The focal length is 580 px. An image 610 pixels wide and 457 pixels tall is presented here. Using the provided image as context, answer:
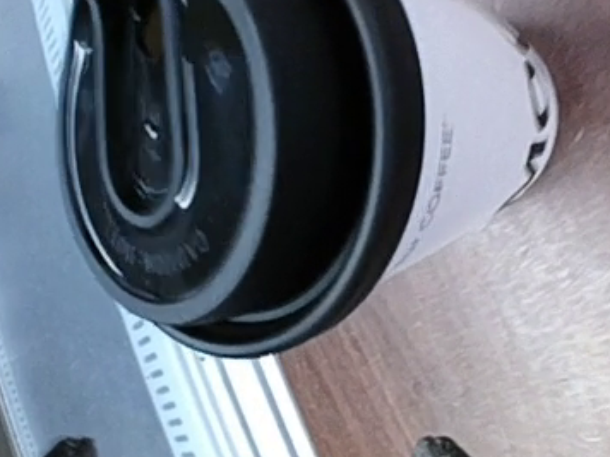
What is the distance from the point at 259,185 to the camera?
0.078m

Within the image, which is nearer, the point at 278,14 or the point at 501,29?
the point at 278,14

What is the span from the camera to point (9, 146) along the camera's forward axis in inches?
19.32

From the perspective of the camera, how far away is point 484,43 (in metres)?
0.127

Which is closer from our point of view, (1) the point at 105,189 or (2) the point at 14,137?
(1) the point at 105,189

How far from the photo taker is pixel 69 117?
113 millimetres

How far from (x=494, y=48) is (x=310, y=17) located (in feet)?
0.233

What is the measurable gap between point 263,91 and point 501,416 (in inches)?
6.43

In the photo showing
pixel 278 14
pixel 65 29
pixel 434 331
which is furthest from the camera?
pixel 65 29

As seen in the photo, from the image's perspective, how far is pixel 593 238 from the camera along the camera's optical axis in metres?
0.162

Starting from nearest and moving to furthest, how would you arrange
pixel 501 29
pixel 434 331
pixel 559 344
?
pixel 501 29, pixel 559 344, pixel 434 331

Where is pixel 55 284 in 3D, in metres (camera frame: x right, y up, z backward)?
(-0.202, -0.050, -0.445)

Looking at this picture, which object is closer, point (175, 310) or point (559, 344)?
point (175, 310)

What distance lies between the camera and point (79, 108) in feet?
0.359

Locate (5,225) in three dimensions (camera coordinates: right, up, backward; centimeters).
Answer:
(-29.5, -0.2, -52.5)

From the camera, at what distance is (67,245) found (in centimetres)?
41.7

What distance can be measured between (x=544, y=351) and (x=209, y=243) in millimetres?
135

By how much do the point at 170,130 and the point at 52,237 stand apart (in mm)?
391

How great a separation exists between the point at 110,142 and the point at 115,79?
1.2 cm

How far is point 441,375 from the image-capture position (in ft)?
0.681

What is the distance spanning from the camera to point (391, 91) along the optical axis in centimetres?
7.7

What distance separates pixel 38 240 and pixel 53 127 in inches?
4.26

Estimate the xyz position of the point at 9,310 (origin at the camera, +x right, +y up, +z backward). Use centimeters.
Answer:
(-31.1, -9.4, -56.1)
